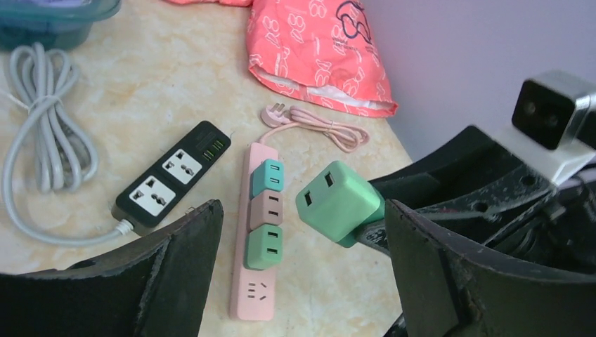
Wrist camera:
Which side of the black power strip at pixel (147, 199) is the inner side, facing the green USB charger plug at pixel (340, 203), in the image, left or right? Right
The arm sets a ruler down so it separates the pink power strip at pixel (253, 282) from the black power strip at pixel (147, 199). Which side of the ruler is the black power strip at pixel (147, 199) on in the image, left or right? Left
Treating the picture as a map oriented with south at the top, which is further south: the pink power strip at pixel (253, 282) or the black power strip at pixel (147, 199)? The black power strip
